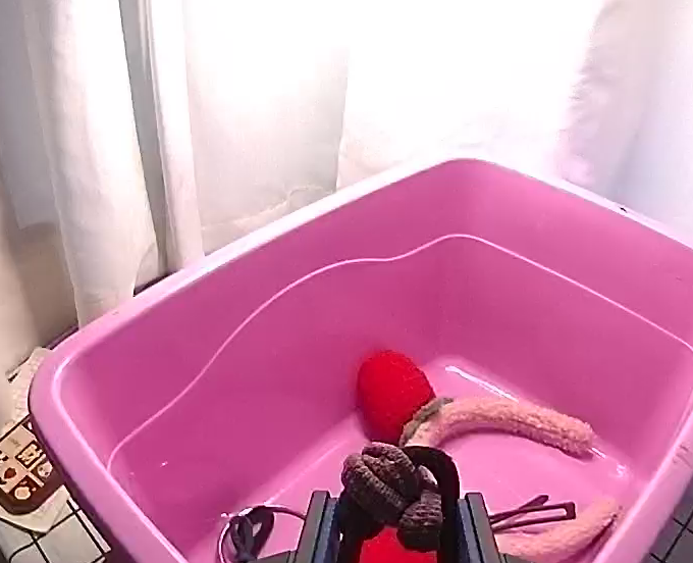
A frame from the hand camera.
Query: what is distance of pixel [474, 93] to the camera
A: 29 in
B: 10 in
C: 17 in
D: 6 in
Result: C: 17 in
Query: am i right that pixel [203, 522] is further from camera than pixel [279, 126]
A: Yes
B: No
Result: B: No
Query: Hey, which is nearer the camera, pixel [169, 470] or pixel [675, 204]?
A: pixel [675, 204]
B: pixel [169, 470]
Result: B: pixel [169, 470]
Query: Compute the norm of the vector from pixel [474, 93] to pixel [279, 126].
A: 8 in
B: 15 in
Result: A: 8 in
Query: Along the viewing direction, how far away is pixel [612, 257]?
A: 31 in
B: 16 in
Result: B: 16 in
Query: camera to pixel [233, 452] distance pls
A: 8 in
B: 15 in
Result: B: 15 in
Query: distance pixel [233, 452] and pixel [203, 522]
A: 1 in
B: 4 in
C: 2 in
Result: C: 2 in
